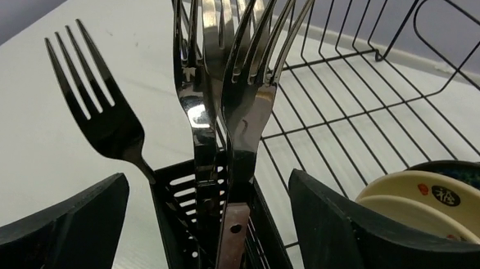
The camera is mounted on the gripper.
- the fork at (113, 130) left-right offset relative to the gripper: 0.039 metres left.
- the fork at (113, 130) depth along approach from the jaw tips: 0.008 metres.
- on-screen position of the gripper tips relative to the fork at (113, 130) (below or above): Below.
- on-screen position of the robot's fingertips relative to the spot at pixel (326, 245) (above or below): Above.
